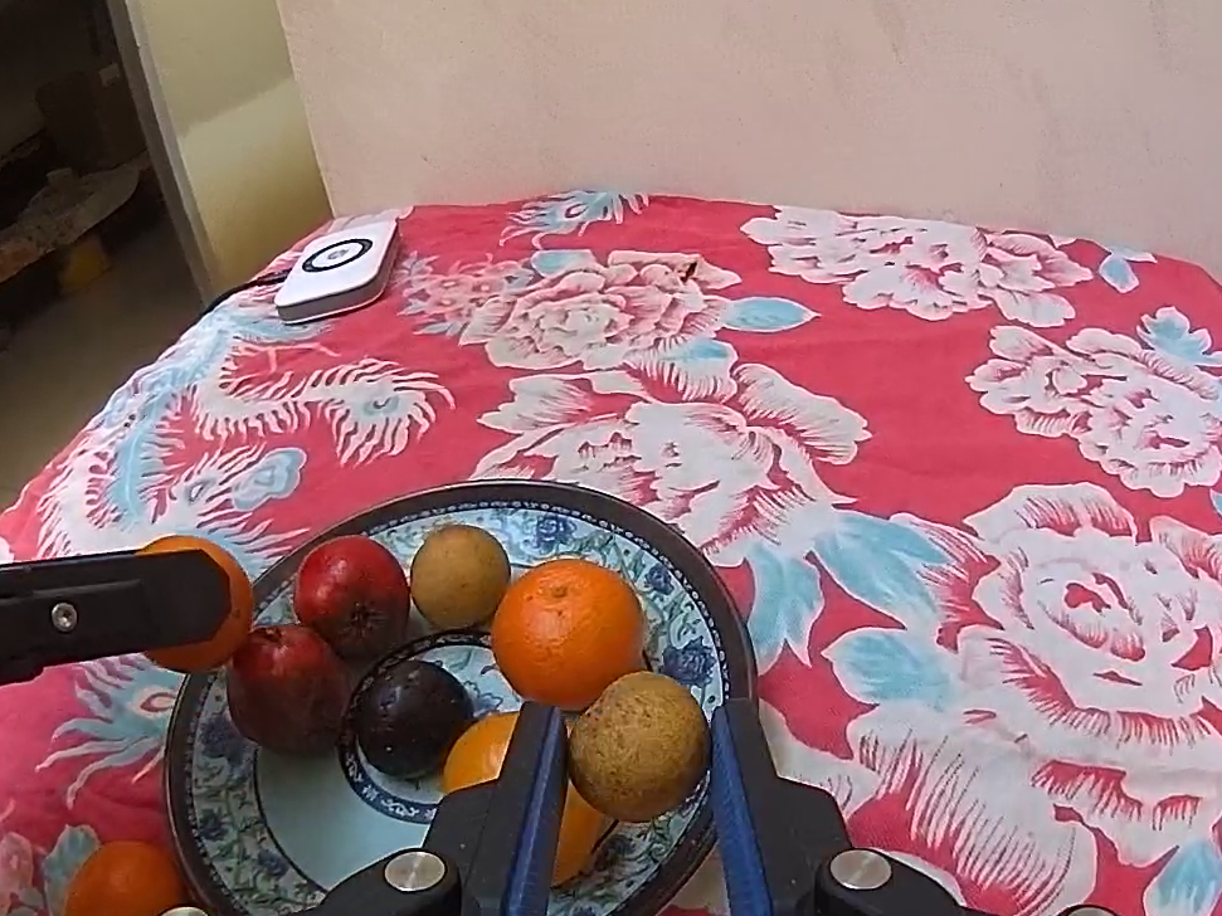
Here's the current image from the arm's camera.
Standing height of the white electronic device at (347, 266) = 0.7 in
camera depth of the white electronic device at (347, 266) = 14.9 in
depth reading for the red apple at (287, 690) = 6.4 in
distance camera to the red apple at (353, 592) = 7.1 in
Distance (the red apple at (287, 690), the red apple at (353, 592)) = 1.2 in
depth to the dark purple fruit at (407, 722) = 6.3 in
